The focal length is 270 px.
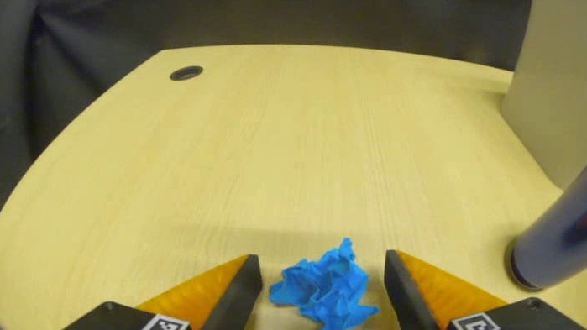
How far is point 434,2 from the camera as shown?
1.149ft

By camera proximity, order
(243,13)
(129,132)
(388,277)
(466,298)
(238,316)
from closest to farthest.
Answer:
(466,298), (238,316), (388,277), (129,132), (243,13)

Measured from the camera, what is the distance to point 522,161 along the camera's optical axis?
23.4 cm

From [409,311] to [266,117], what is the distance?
0.834 ft

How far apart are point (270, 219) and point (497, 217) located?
196 millimetres

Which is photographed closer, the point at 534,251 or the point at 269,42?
the point at 534,251

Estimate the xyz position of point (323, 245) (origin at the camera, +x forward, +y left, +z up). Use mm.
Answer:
(180, -20, -64)

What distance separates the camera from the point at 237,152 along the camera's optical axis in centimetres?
25.3

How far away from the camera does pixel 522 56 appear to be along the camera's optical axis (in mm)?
239

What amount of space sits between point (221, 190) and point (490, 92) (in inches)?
17.85

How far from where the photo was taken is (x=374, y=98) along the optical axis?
0.327 metres

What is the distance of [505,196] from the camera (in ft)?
0.656

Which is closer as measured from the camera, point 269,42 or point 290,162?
point 290,162

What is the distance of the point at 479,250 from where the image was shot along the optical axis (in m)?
0.163

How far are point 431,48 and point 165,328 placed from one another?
22.79 inches

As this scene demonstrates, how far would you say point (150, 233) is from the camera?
184mm

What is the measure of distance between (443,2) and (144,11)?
0.603 m

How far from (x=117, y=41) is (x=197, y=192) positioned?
555 mm

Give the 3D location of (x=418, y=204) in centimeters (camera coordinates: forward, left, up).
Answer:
(20.3, -10.2, -3.9)

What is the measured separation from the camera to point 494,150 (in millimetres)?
250

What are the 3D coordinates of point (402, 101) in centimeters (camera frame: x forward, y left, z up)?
(32.5, -14.4, 9.5)

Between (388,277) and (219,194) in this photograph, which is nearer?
(388,277)

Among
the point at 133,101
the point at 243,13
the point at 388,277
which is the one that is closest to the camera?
the point at 388,277
